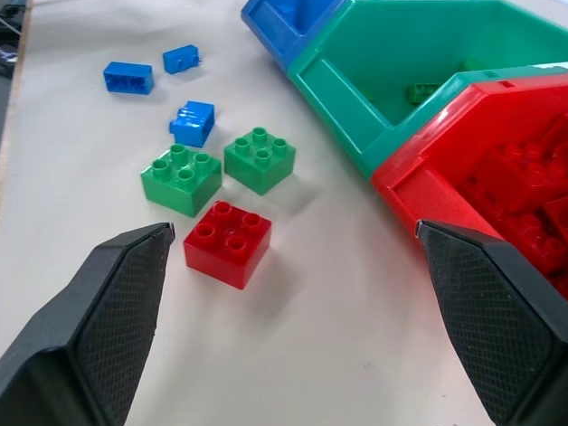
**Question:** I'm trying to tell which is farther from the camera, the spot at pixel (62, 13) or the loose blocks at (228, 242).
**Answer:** The spot at pixel (62, 13).

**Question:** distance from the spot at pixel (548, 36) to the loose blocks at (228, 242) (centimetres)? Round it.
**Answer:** 28 centimetres.

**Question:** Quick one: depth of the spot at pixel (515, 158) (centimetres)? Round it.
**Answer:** 19 centimetres.

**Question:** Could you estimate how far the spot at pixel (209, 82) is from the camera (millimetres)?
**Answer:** 309 millimetres.

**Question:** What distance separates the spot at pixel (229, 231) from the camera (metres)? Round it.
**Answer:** 0.17 metres.

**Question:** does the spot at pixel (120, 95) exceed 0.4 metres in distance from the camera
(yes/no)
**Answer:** No.

